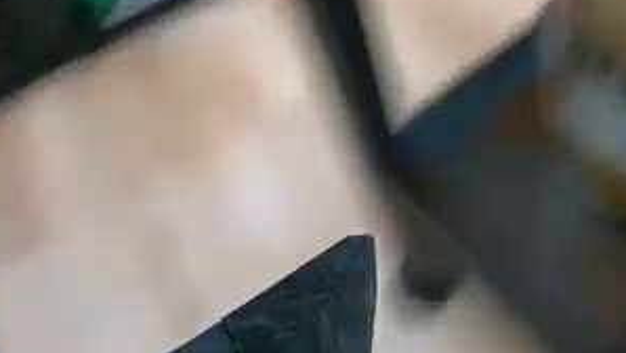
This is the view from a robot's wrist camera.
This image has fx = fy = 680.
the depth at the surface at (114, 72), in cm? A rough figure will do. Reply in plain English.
The estimated depth of the surface at (114, 72) from the camera is 44 centimetres.
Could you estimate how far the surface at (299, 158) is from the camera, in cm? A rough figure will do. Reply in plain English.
The surface at (299, 158) appears at a camera distance of 37 centimetres.
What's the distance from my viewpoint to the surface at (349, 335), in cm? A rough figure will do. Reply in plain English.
Relative to the camera, the surface at (349, 335) sits at a depth of 9 centimetres.
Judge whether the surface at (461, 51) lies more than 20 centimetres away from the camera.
yes
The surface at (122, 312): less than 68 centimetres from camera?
yes
